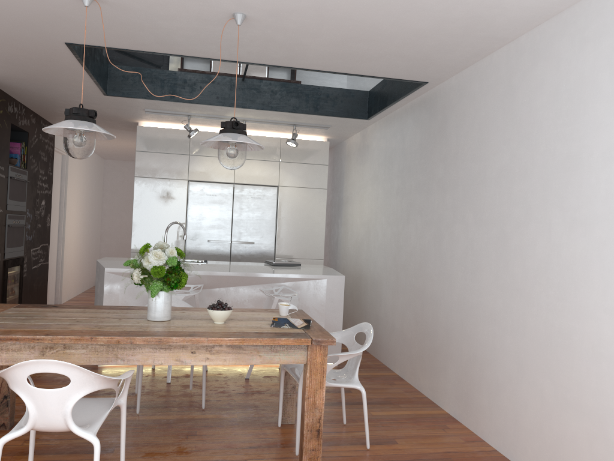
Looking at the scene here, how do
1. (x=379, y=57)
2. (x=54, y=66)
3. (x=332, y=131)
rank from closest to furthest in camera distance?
(x=379, y=57) < (x=54, y=66) < (x=332, y=131)

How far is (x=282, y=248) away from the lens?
22.3ft

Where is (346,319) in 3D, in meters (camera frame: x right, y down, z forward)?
(0.50, 1.10, 6.62)

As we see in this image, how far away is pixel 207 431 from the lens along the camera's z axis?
330 cm

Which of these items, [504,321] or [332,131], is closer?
[504,321]

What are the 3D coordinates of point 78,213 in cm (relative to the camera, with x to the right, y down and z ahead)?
(-375, -28, 872)

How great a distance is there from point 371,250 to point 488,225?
2.41 m

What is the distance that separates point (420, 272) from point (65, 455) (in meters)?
2.91

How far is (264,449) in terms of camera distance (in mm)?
3081

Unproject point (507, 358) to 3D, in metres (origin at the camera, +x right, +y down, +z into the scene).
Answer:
(1.20, 0.76, 3.17)

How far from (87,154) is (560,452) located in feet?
9.56

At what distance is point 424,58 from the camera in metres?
3.69

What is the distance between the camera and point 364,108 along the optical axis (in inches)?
225

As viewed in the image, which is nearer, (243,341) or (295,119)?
(243,341)

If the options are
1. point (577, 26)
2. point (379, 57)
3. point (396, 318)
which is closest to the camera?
point (577, 26)

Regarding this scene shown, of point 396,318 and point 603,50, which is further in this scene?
point 396,318

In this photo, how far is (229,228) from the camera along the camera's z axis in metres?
6.67

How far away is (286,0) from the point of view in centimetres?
287

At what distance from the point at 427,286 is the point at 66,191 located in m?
5.91

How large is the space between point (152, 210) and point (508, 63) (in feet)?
14.8

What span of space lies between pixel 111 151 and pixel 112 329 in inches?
294

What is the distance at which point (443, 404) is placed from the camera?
396 centimetres

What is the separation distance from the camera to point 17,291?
592cm
